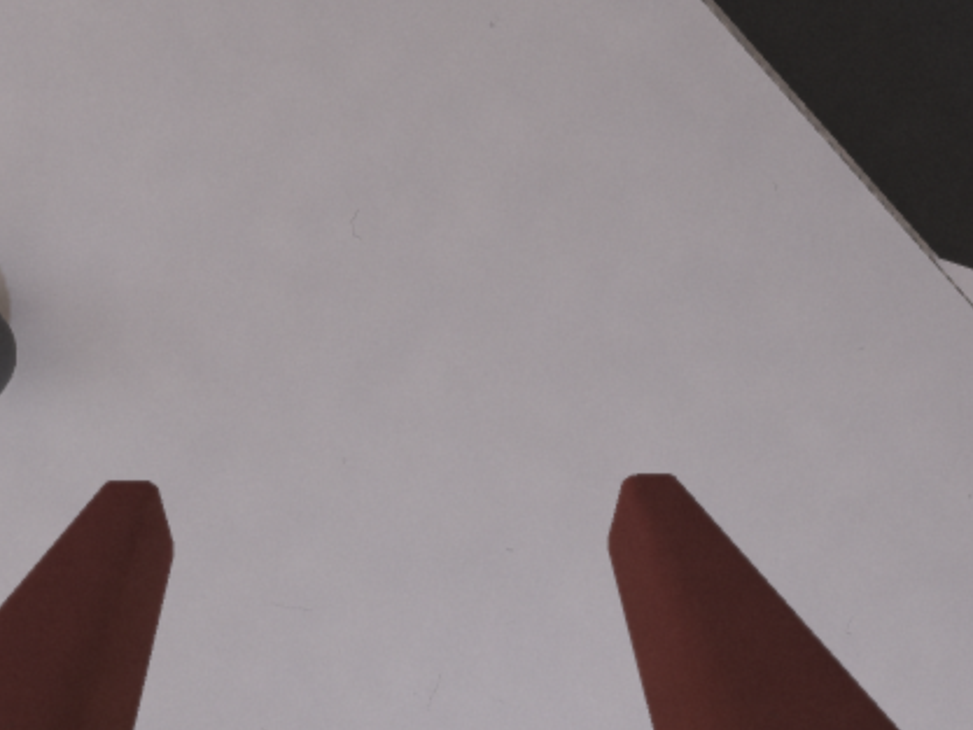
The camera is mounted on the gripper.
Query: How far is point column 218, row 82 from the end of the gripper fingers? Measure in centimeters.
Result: About 20.7 centimeters from point column 218, row 82.
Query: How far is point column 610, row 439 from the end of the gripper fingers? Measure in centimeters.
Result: About 25.6 centimeters from point column 610, row 439.
